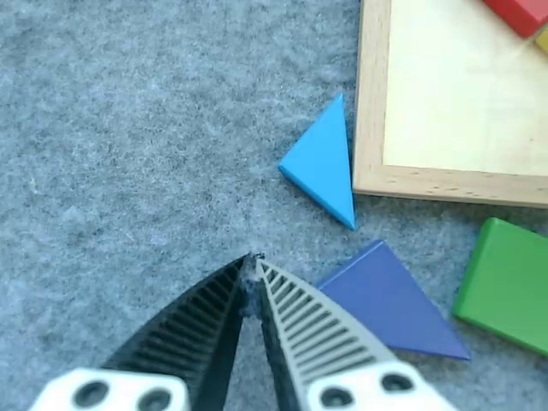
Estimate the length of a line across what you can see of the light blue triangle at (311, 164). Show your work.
True size ~ 2.3 cm
Endpoints: (279, 168), (348, 161)
Size in the image = sqrt((348 - 279)**2 + (168 - 161)**2) = 69 px
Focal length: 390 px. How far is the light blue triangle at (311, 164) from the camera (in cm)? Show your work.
Distance from the camera = focal length * true size / size in the image = 390 * 2.3 / 69 = 13.0 cm
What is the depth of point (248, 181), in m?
0.14
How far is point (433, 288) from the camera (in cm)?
12.9
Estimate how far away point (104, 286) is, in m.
0.14
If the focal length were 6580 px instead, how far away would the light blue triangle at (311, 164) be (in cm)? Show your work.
Distance from the camera = focal length * true size / size in the image = 6580 * 2.3 / 69 = 219.3 cm
